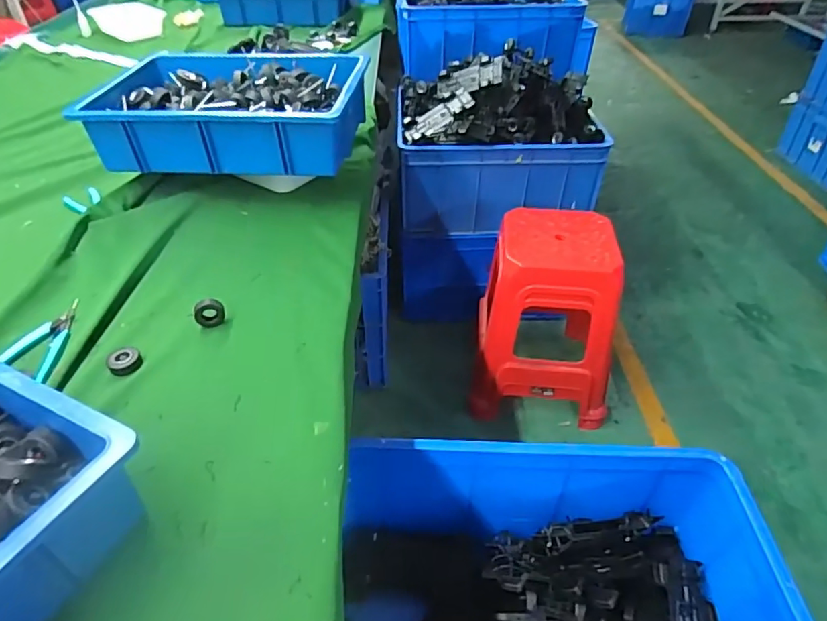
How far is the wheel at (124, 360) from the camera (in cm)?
63.8
